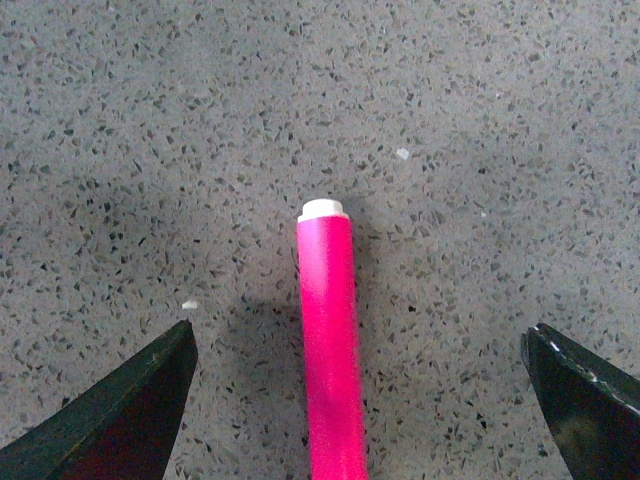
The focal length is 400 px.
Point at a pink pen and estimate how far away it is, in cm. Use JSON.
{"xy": [325, 249], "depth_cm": 10.7}
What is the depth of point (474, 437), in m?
0.118
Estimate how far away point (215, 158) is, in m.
0.125
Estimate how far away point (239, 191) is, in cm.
12.4
